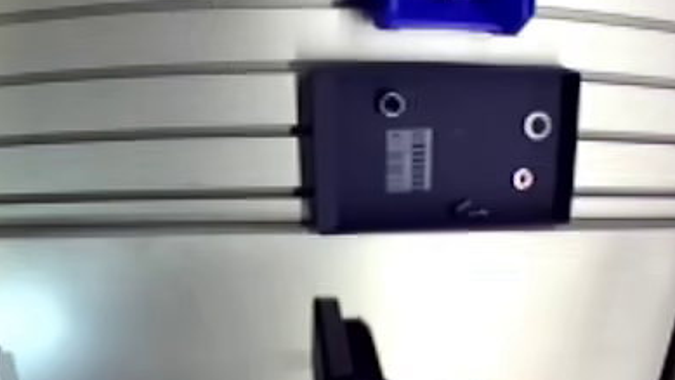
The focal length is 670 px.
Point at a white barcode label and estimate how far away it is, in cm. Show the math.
Position in the image: (410, 143)
Edge pixels: (409, 129), (409, 191)
Apparent size = 191 - 129 = 62 px
Physical size ~ 5.0 cm
Distance from the camera = focal length * physical size / apparent size = 670 * 5.0 / 62 = 54.0 cm
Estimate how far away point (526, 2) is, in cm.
40.7
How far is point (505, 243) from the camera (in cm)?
53.2
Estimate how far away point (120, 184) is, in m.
0.53
